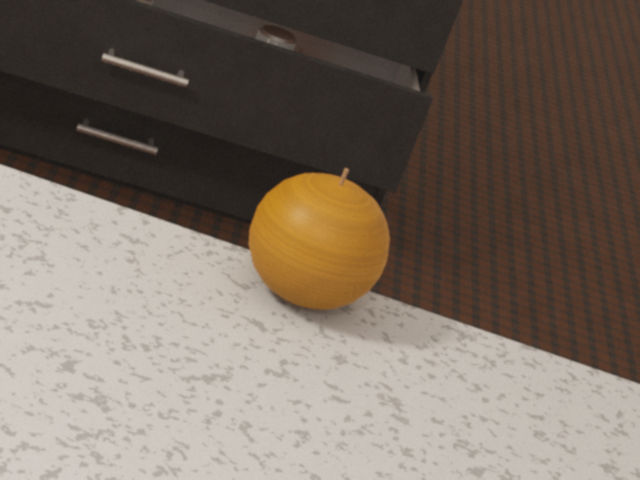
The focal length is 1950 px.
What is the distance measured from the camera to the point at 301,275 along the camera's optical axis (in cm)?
108.2

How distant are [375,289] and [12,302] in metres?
1.743

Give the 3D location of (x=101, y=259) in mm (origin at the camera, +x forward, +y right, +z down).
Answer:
(1088, -122, 11)

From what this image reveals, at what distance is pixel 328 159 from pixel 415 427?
1568mm

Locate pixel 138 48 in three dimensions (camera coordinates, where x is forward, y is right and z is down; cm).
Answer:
(252.0, -23.5, -24.7)

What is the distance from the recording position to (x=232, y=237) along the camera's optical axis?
2730mm

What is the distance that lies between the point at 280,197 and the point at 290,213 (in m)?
0.015

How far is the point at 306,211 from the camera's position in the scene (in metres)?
1.081

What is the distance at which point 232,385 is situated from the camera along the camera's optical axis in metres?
1.013

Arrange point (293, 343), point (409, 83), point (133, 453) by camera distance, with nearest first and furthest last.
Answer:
1. point (133, 453)
2. point (293, 343)
3. point (409, 83)

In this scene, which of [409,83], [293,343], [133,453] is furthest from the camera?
[409,83]

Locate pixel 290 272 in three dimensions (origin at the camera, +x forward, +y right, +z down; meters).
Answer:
(1.084, -0.016, 0.018)

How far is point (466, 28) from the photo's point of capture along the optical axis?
3979mm

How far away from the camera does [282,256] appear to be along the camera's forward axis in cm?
108.3

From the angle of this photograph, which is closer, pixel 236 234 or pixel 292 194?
pixel 292 194

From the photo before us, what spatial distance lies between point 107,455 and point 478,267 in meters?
2.042

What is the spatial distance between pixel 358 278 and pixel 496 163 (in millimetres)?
2278

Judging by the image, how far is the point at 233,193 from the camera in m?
2.753

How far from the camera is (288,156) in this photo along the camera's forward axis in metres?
2.590

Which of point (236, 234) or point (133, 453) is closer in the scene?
point (133, 453)

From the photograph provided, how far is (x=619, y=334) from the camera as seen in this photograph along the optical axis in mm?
2886

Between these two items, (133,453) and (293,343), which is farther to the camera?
(293,343)

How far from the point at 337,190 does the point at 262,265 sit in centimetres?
6.0
